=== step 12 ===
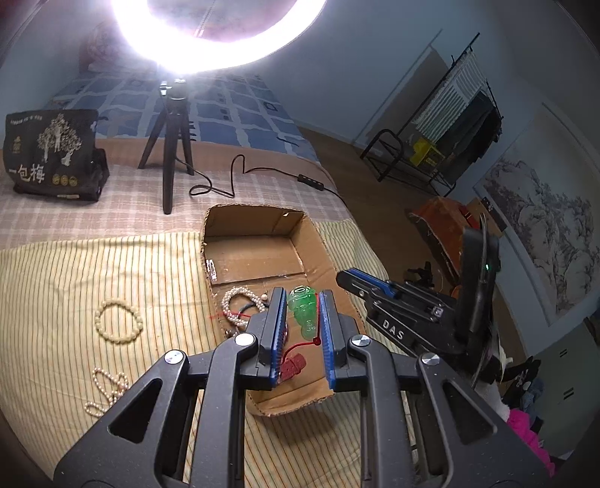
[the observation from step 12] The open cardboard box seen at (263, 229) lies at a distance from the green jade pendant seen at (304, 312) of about 26.1 cm.
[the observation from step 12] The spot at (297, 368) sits 20.9 cm from the camera.
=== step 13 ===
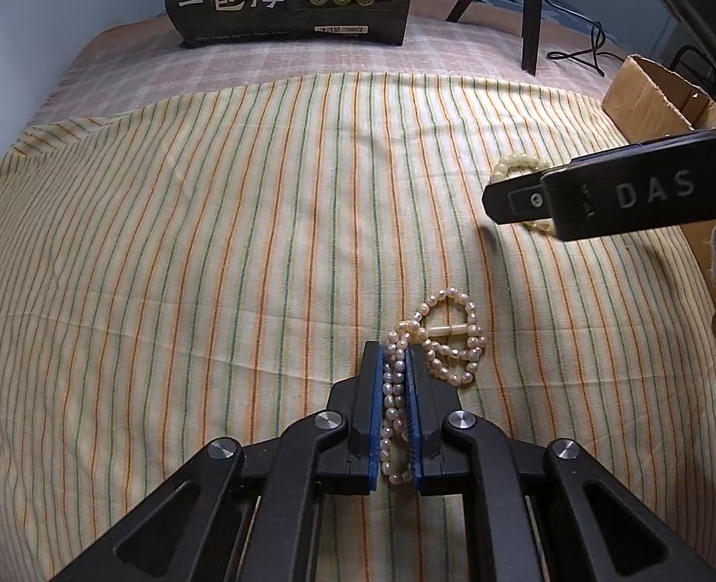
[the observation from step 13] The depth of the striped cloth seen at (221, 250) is 13.6 cm.
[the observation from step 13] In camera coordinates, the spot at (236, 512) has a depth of 5.8 cm.
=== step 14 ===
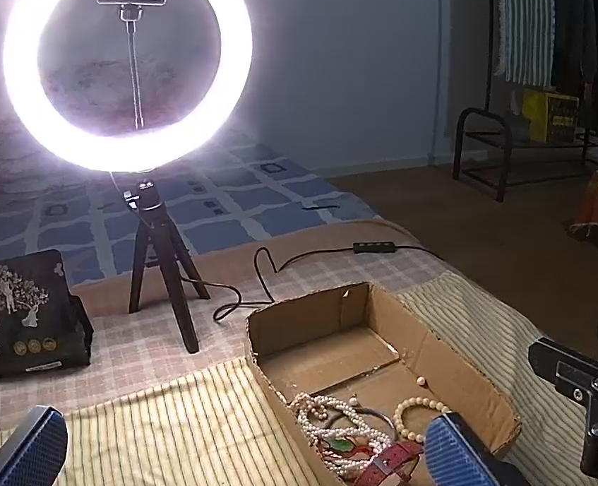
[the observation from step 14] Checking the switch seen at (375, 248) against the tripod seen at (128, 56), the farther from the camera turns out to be the switch.
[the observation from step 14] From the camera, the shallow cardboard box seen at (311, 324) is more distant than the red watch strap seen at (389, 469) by 20.7 cm.
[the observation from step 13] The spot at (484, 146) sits 17.1 cm from the camera.
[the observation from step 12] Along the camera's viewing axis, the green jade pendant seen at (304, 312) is 11.5 cm out.
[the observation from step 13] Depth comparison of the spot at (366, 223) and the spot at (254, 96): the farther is the spot at (254, 96).
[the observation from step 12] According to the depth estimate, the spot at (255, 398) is 21.3 cm from the camera.
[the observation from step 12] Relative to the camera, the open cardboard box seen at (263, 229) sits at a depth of 36.4 cm.
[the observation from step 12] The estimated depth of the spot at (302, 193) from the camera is 51.6 cm.
